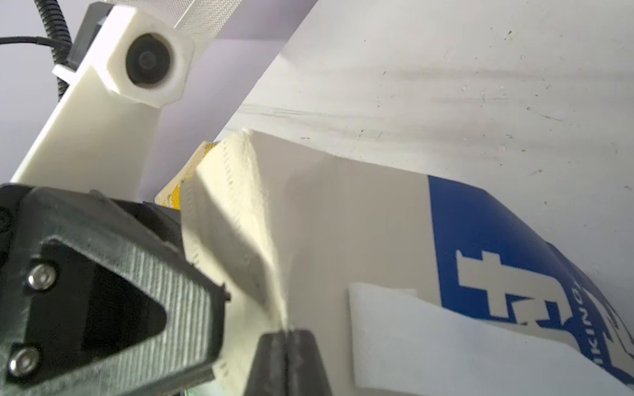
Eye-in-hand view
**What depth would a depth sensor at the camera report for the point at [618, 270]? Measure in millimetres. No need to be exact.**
The depth is 280 mm.

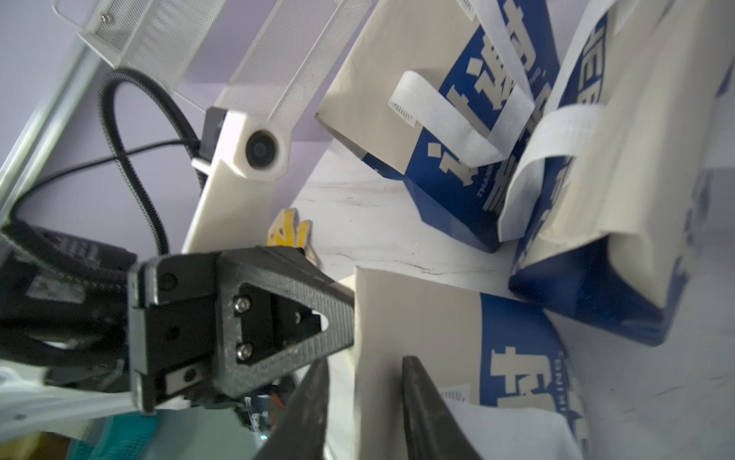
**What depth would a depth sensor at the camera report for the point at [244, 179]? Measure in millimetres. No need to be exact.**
The depth is 150 mm.

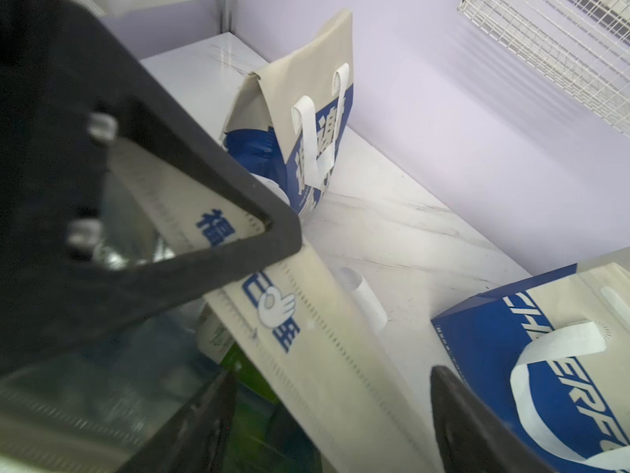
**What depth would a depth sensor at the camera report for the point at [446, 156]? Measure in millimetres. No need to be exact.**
The depth is 564 mm.

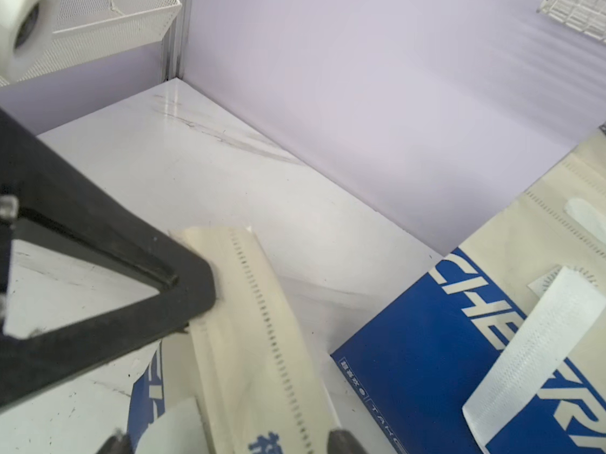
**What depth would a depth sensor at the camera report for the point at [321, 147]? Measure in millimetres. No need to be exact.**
The depth is 640 mm.

